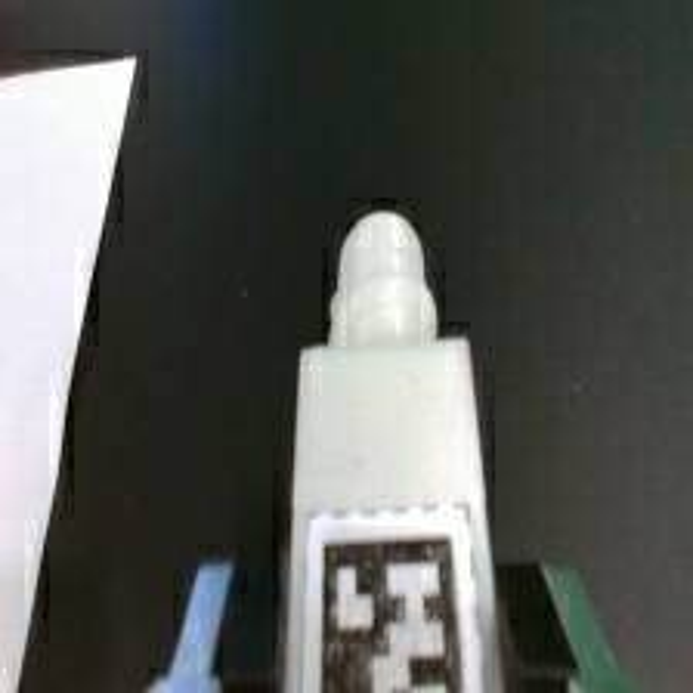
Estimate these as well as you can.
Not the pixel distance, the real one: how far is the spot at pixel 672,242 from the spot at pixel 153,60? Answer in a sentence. The 3D distance between the spot at pixel 672,242 and the spot at pixel 153,60 comes to 17.6 cm.
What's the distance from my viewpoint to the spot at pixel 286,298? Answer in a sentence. As far as I can tell, the spot at pixel 286,298 is 13.7 cm from the camera.
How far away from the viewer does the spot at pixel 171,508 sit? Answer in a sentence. The range from the camera to the spot at pixel 171,508 is 11.4 cm.
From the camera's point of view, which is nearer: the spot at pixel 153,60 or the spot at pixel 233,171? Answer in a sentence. Between the spot at pixel 153,60 and the spot at pixel 233,171, the one that comes first in depth is the spot at pixel 233,171.
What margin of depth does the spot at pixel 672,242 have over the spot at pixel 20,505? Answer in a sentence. How much farther the spot at pixel 672,242 is than the spot at pixel 20,505 from the camera: 2.4 cm.
